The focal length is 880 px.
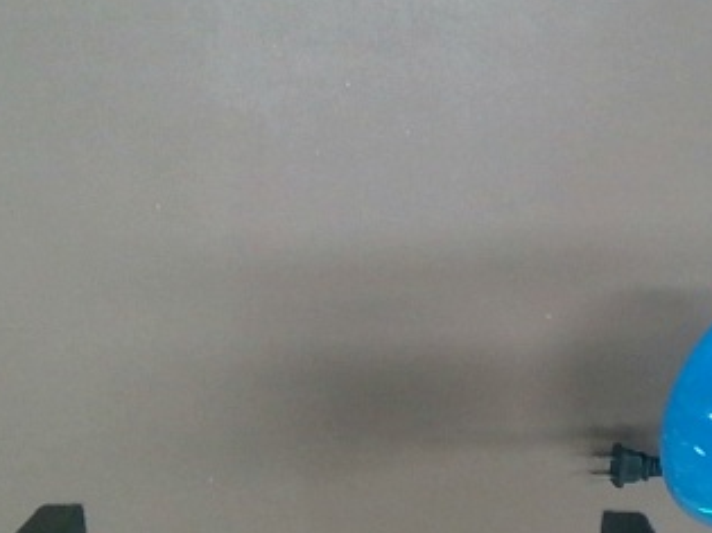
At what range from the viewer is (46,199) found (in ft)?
1.93

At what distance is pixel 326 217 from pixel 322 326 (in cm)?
7.4

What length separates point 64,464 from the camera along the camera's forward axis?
0.62 meters

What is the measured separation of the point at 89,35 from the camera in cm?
56.6

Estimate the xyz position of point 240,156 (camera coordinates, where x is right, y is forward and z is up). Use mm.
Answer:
(-75, 576, 72)

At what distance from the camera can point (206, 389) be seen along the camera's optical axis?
0.61 m

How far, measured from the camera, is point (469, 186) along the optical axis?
0.57m

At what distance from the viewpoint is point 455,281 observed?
22.94 inches

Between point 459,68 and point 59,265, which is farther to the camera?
point 59,265

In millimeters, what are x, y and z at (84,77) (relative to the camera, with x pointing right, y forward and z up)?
(-176, 572, 123)

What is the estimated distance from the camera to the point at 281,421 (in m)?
0.61

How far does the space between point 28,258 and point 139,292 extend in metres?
0.08

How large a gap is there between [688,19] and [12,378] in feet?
1.67

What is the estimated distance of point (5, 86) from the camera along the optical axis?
0.58 m

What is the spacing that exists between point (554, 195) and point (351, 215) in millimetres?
134

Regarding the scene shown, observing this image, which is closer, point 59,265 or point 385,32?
point 385,32

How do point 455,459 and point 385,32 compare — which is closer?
point 385,32

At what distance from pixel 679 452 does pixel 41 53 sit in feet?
1.48

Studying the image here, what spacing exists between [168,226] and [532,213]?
0.24m

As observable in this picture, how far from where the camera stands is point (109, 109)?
57.5 cm

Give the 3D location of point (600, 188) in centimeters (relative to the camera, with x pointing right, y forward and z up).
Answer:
(16.1, 56.5, 5.2)
